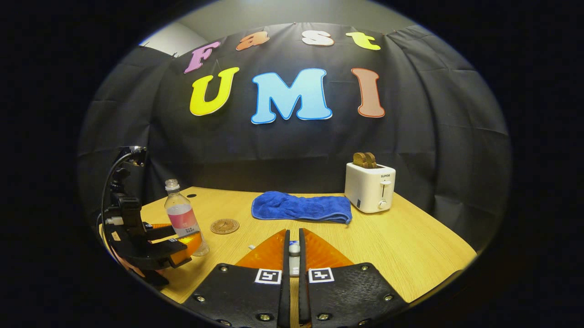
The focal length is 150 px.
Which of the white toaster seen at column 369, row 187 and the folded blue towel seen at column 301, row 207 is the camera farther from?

It would be the folded blue towel.

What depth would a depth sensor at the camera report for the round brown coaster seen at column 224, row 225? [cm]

Depth: 36.4 centimeters.

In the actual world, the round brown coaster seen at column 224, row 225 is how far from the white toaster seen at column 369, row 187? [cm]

They're about 45.4 centimeters apart.

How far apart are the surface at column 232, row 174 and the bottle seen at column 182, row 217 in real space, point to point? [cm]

Straight line: 49.9 centimeters.

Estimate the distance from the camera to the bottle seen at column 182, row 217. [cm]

I'd say 19.0 centimeters.

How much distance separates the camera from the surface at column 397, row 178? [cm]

The camera is 57.5 centimeters from the surface at column 397, row 178.

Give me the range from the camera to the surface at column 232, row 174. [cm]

Close to 67.4 centimeters.

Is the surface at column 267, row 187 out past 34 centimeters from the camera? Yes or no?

yes

